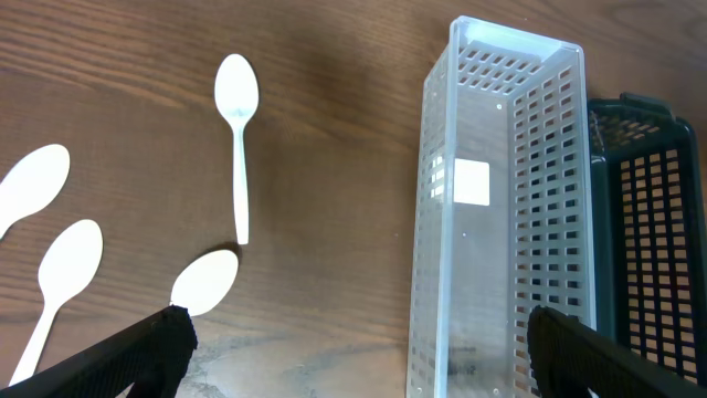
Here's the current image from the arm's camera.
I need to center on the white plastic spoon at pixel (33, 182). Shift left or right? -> left
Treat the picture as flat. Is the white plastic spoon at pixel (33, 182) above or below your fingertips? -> above
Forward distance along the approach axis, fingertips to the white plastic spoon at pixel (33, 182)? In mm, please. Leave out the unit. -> 187
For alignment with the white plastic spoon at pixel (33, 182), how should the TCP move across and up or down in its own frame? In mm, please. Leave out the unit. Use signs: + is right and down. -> [-256, 40]
